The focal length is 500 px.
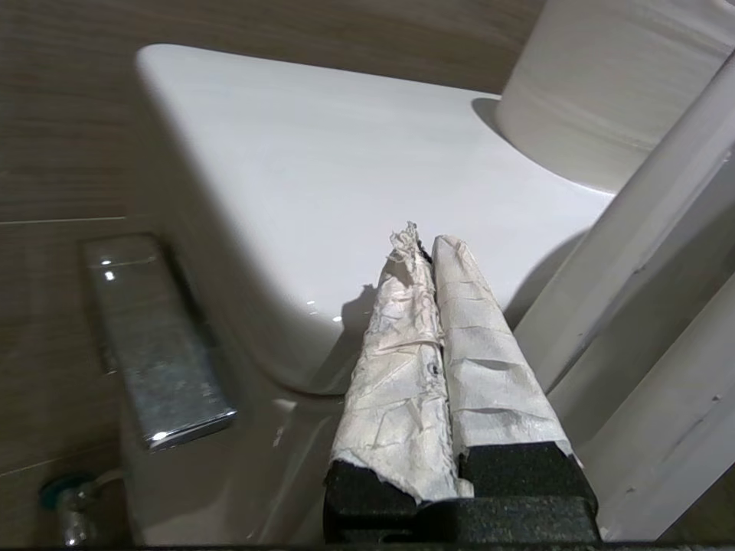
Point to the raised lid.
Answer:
(695, 229)

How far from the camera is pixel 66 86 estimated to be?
0.292 metres

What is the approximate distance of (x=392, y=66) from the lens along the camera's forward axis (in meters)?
0.416

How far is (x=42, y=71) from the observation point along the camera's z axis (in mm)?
281

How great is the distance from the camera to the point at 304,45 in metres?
0.359

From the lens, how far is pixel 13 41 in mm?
265

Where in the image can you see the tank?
[320,192]

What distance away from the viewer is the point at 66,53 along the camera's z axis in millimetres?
281
